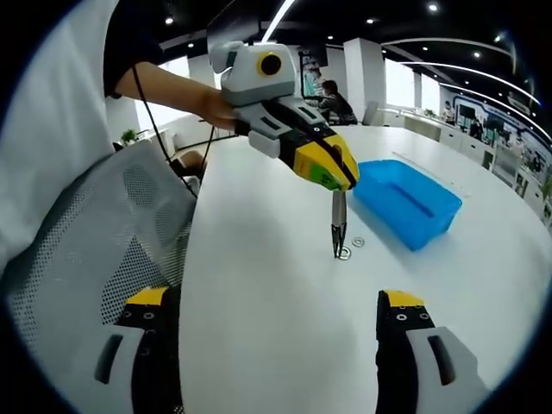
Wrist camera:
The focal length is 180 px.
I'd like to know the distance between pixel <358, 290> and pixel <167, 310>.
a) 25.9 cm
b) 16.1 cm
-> b
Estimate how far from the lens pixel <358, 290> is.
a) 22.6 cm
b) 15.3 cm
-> b
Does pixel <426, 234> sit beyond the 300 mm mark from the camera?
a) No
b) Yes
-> a
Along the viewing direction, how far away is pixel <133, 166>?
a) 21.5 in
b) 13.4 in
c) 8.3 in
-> c
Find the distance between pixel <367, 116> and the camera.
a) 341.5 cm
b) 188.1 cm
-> b
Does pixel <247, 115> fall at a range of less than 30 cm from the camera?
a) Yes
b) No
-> a
